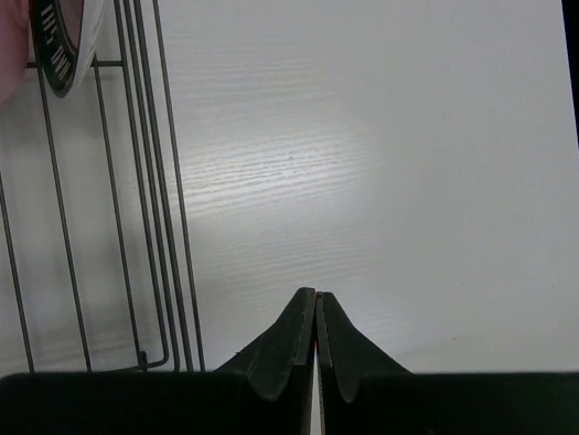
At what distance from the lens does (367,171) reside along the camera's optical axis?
0.35 meters

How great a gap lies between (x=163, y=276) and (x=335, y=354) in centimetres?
23.6

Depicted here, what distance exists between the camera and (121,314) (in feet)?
0.97

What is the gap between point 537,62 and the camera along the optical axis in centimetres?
39.4

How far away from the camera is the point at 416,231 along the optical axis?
358 mm

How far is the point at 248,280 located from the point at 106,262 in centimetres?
9.7

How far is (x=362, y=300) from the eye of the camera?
0.34m

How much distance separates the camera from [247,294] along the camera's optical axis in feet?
1.05

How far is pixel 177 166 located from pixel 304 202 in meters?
0.10

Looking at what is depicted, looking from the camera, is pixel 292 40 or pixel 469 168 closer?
pixel 292 40

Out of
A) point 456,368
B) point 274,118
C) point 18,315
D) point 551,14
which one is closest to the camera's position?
point 18,315

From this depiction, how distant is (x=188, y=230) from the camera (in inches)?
12.18

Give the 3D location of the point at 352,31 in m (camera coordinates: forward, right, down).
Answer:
(0.344, 0.050, -0.146)

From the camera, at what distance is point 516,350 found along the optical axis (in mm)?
385

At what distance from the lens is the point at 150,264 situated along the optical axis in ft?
0.99

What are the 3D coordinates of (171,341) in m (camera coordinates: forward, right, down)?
(0.305, -0.082, 0.087)

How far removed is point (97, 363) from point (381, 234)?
226 mm

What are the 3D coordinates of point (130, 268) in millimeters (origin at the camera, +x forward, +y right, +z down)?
(299, -107, 35)

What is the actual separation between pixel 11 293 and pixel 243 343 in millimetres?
153

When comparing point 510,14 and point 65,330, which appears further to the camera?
point 510,14

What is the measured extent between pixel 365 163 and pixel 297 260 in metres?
0.09

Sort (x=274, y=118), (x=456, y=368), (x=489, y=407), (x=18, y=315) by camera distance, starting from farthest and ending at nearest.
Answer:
1. (x=456, y=368)
2. (x=274, y=118)
3. (x=18, y=315)
4. (x=489, y=407)

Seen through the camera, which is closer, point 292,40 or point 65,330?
point 65,330
